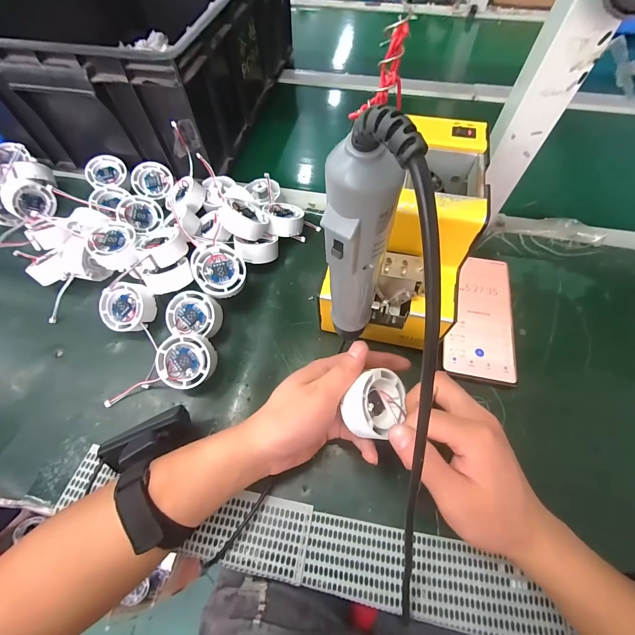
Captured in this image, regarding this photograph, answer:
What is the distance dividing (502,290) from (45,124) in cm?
63.8

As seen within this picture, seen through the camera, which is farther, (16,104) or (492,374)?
(16,104)

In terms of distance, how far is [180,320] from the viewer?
1.142 feet

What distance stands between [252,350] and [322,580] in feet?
0.70

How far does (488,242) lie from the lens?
1.343 ft

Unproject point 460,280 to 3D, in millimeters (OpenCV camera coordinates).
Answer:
(172, -45, 381)

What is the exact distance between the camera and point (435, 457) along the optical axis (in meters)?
0.22

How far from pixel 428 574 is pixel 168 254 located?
393mm

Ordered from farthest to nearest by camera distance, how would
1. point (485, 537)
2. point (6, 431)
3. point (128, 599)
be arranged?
point (128, 599) → point (6, 431) → point (485, 537)

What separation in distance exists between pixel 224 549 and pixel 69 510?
0.400 feet

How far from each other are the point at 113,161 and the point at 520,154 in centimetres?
53.0

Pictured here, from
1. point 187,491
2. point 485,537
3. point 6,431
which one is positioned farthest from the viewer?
point 6,431

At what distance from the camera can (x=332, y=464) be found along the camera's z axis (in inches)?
11.70

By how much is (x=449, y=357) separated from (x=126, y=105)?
49.0cm

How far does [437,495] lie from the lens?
208 millimetres

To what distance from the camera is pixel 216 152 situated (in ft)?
1.51

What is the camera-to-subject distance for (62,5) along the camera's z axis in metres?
0.54

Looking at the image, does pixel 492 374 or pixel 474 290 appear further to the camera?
pixel 474 290

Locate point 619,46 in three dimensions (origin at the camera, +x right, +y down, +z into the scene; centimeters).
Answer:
(22.9, -20.5, 24.0)

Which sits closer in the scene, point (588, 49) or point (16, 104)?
point (588, 49)

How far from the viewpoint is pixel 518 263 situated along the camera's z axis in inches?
15.48

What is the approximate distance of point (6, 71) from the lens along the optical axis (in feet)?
1.23

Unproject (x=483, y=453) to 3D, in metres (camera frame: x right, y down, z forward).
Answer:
(0.109, 0.089, 0.208)
